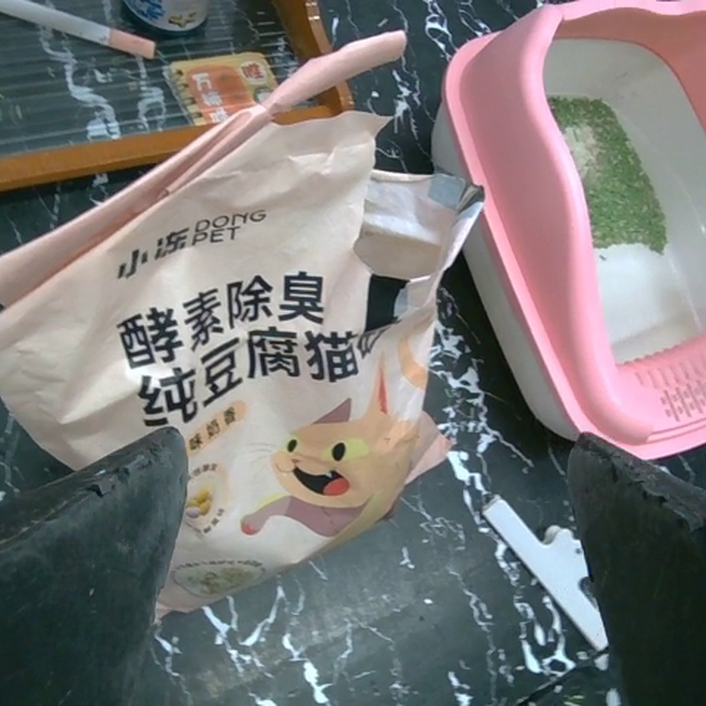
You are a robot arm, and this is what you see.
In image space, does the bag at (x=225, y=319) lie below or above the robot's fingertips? above
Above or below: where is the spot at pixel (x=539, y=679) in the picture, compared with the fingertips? below
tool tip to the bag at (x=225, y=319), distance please 6.1 in
